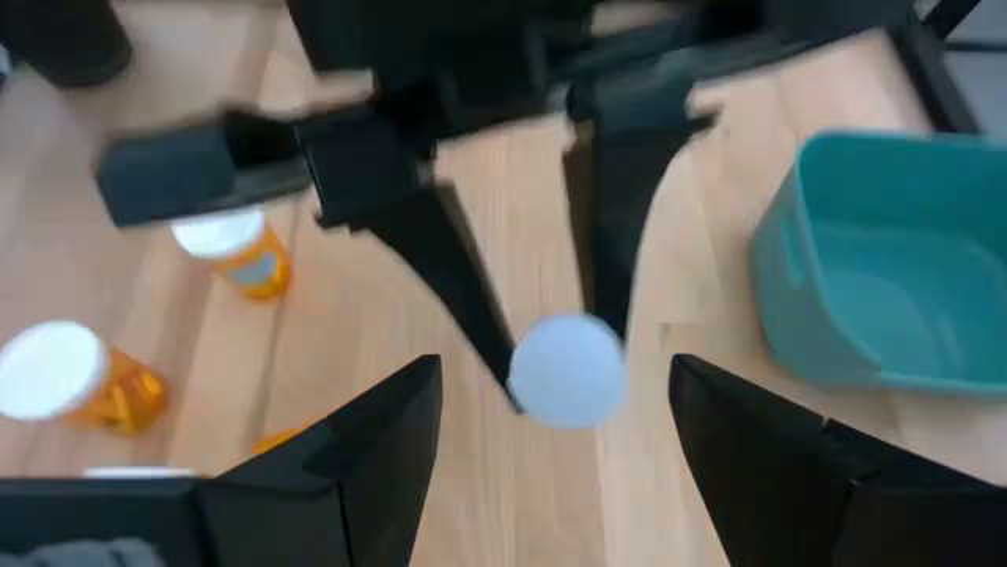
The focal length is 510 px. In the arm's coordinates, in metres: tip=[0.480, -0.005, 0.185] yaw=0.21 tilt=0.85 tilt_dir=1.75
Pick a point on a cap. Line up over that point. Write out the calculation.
Cap: at (567, 370)
Going straight down, the gripper lands at: (551, 384)
Error right in the picture ≈ 0.004 m
Error up in the picture ≈ 0.003 m
Picture right, in the arm's axes = (cos(yaw), sin(yaw)) = (cos(0.21), sin(0.21)) = (0.978, 0.208)
Picture up, in the arm's axes = (-sin(yaw), cos(yaw)) = (-0.208, 0.978)
Move = error right · picture right + error up · picture up = 0.004 · (0.978, 0.208) + 0.003 · (-0.208, 0.978) = (0.003, 0.004) m
New position = tip + move = (0.480, -0.005) + (0.003, 0.004) = (0.483, -0.001) m
Length of the move = √(0.003² + 0.004²) = 0.005 m
Lined up before moving (within 0.02 m)? 0.005 < 0.02, so yes
